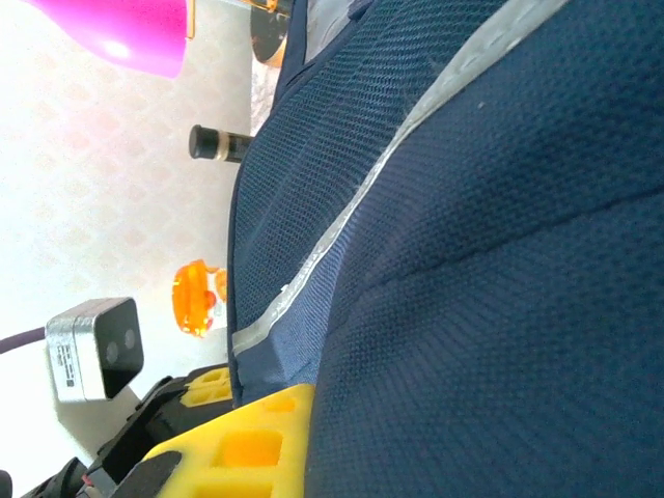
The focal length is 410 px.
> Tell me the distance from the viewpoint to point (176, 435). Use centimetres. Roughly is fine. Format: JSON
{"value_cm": 18}
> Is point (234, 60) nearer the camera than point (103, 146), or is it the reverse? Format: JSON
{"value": "point (103, 146)"}
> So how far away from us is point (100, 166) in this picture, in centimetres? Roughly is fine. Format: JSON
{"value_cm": 58}
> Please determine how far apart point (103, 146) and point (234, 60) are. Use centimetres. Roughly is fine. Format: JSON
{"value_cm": 25}
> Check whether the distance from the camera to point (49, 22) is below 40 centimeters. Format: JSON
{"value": false}
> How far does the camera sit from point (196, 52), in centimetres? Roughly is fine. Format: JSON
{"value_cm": 64}
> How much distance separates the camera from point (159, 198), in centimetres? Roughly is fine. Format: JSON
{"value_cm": 62}
